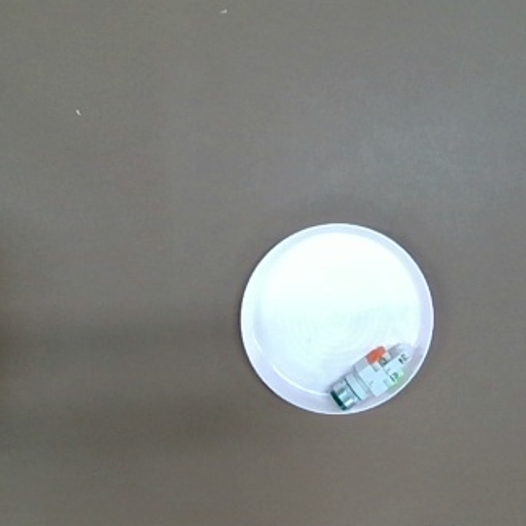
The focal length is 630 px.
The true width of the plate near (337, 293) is 185 mm.
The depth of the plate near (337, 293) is 609 mm.
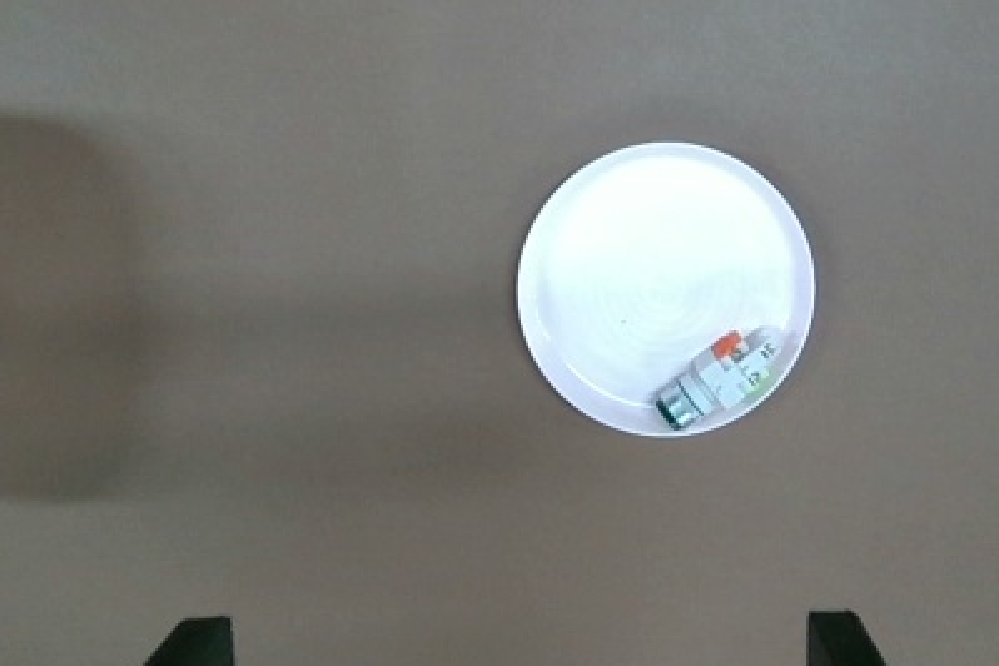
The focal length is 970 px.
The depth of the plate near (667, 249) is 610 mm.
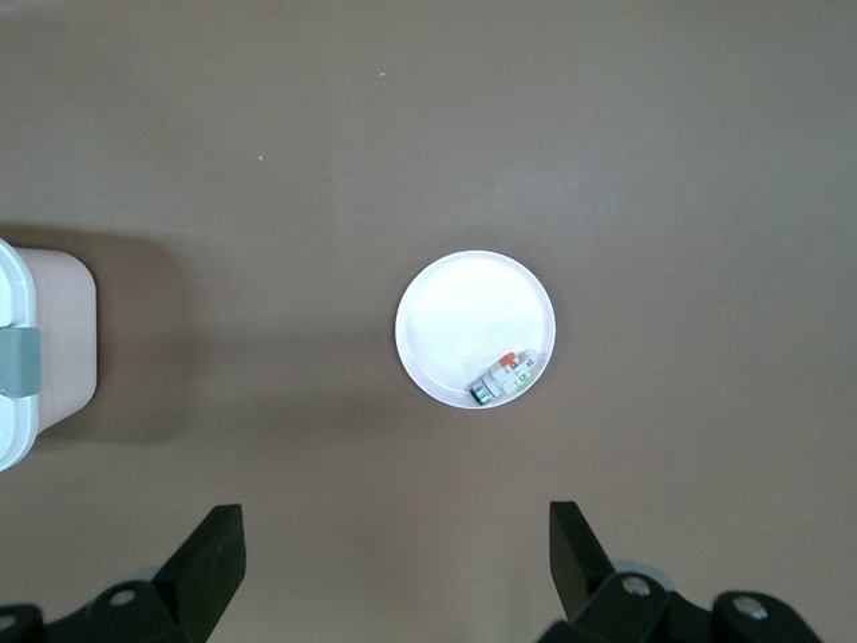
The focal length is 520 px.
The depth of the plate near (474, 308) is 607 mm.
